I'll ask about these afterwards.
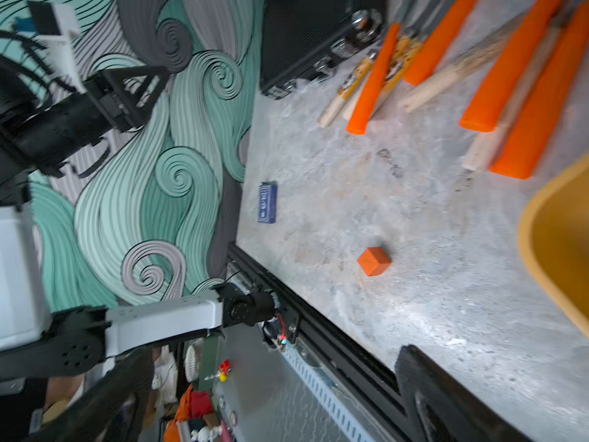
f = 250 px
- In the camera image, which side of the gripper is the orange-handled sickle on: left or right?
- right
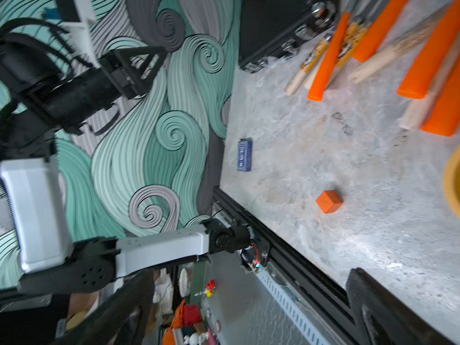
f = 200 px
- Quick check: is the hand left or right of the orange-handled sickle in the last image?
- left
